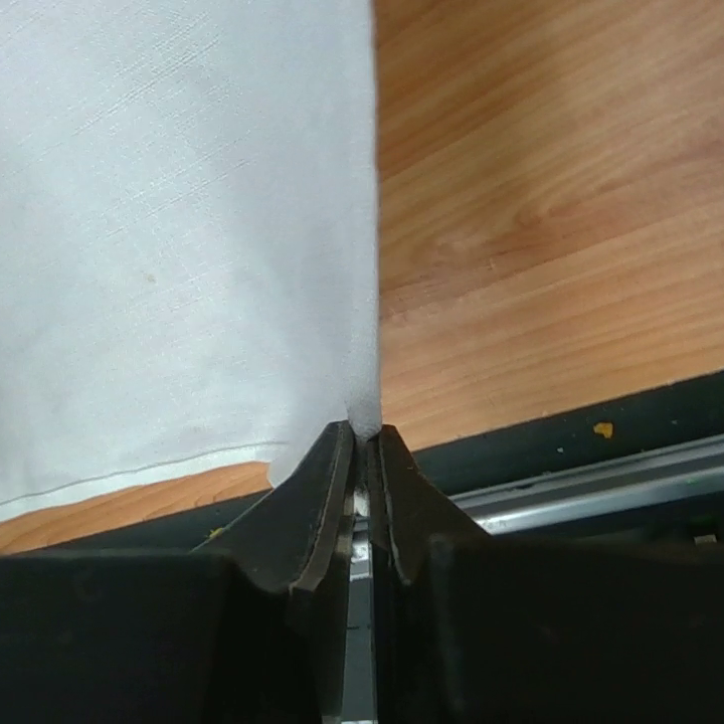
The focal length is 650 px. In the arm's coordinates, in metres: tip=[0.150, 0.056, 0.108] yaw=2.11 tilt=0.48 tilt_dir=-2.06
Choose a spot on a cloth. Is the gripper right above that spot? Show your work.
Cloth: pixel (51, 182)
Where the gripper would land: (431, 284)
Offset right in the picture ≈ -0.153 m
Offset up in the picture ≈ 0.031 m
Picture right, in the arm's axes = (cos(yaw), sin(yaw)) = (cos(2.11), sin(2.11)) = (-0.513, 0.858)
Picture up, in the arm's axes = (-sin(yaw), cos(yaw)) = (-0.858, -0.513)
Move = offset right × picture right + offset up × picture up = -0.153 × (-0.513, 0.858) + 0.031 × (-0.858, -0.513) = (0.052, -0.147) m
Goal = tip + move = (0.150, 0.056) + (0.052, -0.147) = (0.202, -0.091) m
Length of the move = √(0.052² + (-0.147)²) = 0.156 m
Lined up (within 0.02 m)? 0.156 ≥ 0.02, so no
